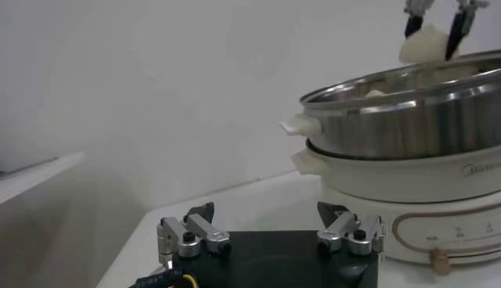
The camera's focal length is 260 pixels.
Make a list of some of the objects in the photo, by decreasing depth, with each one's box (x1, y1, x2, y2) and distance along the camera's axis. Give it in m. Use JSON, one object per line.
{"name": "white shelf", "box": [0, 153, 85, 203], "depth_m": 0.424}
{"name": "white electric cooker", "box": [282, 51, 501, 274], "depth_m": 0.264}
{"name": "stainless steel steamer pot", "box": [297, 50, 501, 160], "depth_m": 0.251}

